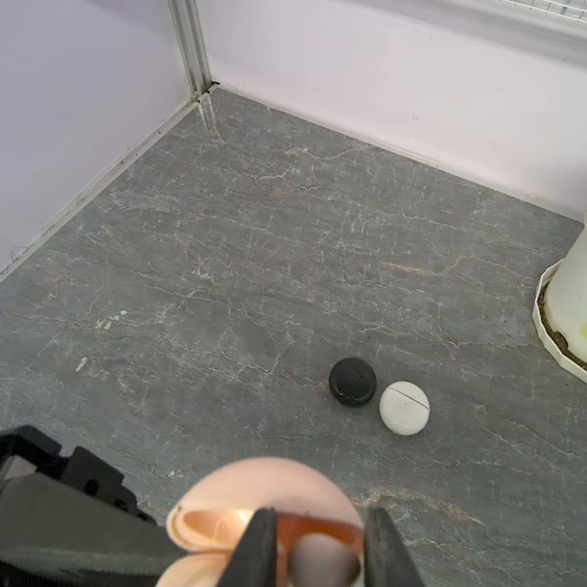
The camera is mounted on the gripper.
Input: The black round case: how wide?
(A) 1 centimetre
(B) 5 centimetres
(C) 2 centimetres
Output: B
